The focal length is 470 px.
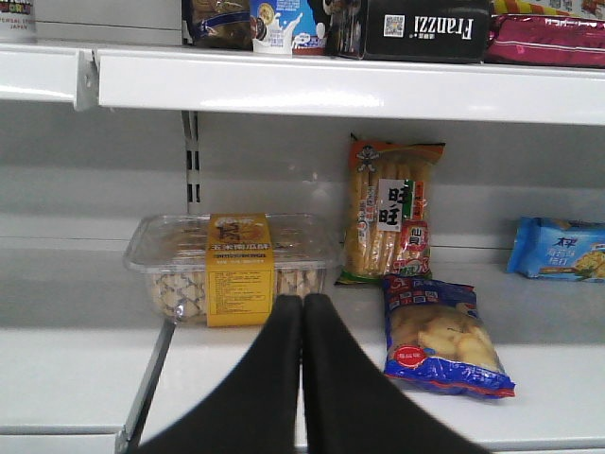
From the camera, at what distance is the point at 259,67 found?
27.6cm

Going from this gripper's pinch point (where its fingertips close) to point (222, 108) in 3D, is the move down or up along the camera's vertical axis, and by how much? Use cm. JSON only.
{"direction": "up", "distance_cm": 9.2}

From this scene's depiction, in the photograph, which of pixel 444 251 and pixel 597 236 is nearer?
pixel 597 236

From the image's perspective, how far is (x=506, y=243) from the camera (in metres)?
0.748

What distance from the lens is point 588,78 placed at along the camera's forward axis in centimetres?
28.9

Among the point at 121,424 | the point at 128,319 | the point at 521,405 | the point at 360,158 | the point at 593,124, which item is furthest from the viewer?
the point at 360,158

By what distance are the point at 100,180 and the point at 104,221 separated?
0.066m

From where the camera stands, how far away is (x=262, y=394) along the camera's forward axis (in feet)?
0.238

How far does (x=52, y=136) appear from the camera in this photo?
25.89 inches

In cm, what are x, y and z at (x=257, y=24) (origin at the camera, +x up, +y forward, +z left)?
(16.5, 40.8, 4.0)

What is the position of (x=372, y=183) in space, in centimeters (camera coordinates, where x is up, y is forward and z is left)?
(3.9, 63.7, -9.5)

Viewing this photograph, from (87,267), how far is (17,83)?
433 millimetres

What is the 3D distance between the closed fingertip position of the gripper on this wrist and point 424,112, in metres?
0.200

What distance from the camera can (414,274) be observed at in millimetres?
639

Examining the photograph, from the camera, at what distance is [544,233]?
651 mm

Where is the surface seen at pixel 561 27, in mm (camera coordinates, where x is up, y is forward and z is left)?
(145, 366, -202)

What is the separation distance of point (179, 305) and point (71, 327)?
125 millimetres

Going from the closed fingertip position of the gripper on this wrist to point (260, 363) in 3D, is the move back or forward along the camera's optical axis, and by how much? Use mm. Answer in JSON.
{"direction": "back", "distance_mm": 38}

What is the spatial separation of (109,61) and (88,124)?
43.2cm

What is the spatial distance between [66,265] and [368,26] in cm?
56.3

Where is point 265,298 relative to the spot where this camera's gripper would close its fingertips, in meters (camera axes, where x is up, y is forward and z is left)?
(-0.066, 0.399, 0.043)

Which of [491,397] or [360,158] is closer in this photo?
[491,397]

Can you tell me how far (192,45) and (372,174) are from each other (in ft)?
0.926

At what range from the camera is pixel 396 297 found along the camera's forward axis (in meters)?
0.567

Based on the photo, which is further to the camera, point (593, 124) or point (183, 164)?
point (183, 164)

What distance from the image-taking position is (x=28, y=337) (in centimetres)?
50.8

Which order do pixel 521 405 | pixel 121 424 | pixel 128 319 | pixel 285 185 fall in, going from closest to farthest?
1. pixel 121 424
2. pixel 521 405
3. pixel 128 319
4. pixel 285 185
